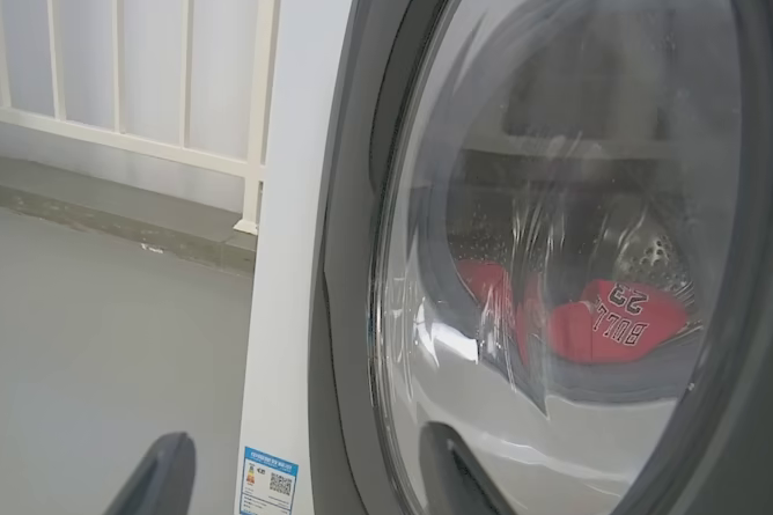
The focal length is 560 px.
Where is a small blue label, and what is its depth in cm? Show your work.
Location: (270, 490)
Edges: (238, 486), (295, 493)
Span in pixels = sqrt((295 - 238)^2 + (493 - 486)^2) = 57 px
True span: about 6.7 cm
Depth = focal length * true span / span in pixels = 560 * 6.7 / 57 = 65.8 cm
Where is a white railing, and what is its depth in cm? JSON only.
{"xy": [118, 68], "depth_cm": 117.8}
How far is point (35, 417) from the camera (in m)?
0.80
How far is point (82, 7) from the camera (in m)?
1.13
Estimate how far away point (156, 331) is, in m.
1.05
